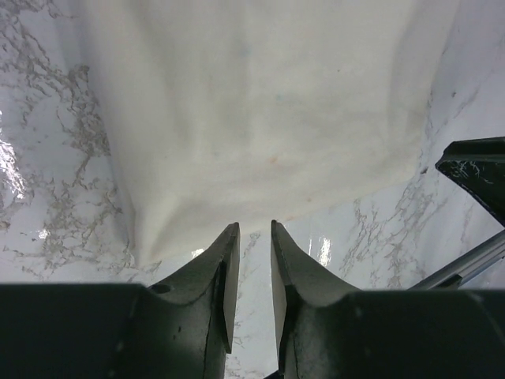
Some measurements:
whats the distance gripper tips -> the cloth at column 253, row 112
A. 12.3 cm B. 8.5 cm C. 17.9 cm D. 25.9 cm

B. 8.5 cm

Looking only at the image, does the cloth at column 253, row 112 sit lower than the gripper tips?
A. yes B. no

B. no

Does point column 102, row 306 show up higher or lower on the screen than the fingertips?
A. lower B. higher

A. lower

